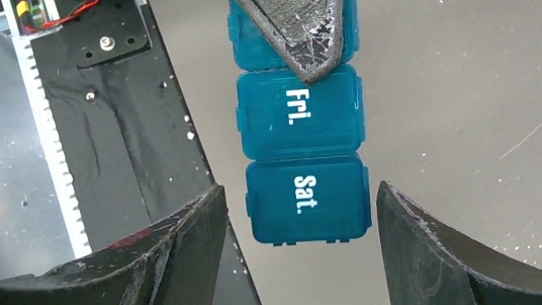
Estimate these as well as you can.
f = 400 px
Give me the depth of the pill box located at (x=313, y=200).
13.0 cm
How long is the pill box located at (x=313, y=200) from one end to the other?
4.0 cm
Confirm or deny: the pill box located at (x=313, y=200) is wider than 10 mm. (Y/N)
Y
